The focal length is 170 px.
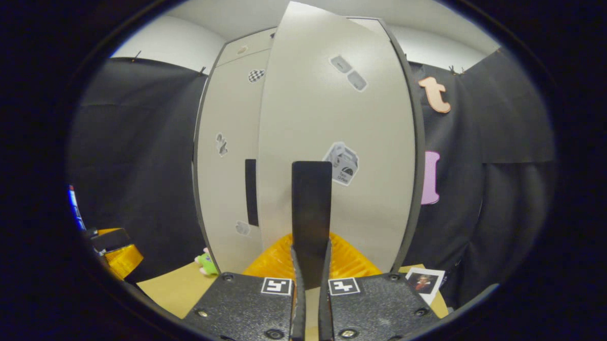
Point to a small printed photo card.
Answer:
[424,282]

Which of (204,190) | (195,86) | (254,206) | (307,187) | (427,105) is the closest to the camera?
(307,187)

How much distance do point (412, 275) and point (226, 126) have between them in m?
0.87

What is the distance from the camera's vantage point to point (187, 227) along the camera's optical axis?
33.34 inches

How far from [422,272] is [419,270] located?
0.02 meters

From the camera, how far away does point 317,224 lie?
0.11 meters

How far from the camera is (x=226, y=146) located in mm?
338

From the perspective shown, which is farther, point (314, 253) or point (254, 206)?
point (254, 206)

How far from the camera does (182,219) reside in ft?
2.69

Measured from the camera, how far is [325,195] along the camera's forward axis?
111mm

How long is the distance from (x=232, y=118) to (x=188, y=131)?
78.4 centimetres

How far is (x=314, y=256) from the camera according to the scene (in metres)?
0.11

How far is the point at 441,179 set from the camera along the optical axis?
2.028ft

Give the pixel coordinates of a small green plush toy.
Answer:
(206, 262)

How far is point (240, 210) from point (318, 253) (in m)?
0.28

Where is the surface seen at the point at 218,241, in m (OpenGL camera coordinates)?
(-0.237, -0.221, -0.374)

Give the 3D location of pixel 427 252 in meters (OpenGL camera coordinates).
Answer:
(0.716, -0.547, -0.639)

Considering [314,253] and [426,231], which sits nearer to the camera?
[314,253]

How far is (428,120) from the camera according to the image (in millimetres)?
633
